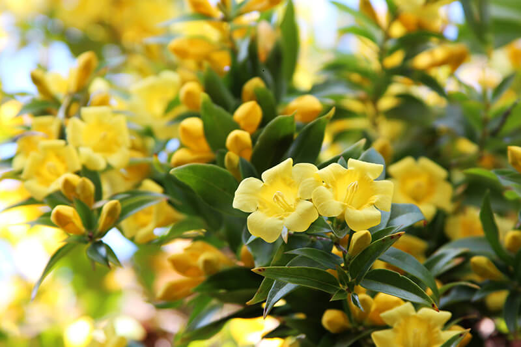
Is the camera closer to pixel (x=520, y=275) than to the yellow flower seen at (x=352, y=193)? no
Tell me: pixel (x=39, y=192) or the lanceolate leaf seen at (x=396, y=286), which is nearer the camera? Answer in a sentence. Comparing pixel (x=39, y=192) with the lanceolate leaf seen at (x=396, y=286), the nearer to the camera is the lanceolate leaf seen at (x=396, y=286).
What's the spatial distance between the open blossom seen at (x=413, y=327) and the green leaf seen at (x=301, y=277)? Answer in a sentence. Between the open blossom seen at (x=413, y=327) and the green leaf seen at (x=301, y=277), the distance is 5.7 cm.
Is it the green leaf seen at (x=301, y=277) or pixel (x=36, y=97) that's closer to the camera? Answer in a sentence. The nearer to the camera, of the green leaf seen at (x=301, y=277) and pixel (x=36, y=97), is the green leaf seen at (x=301, y=277).
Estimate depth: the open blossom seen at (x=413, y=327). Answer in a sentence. From the lens, the open blossom seen at (x=413, y=327) is about 27.7 cm away.
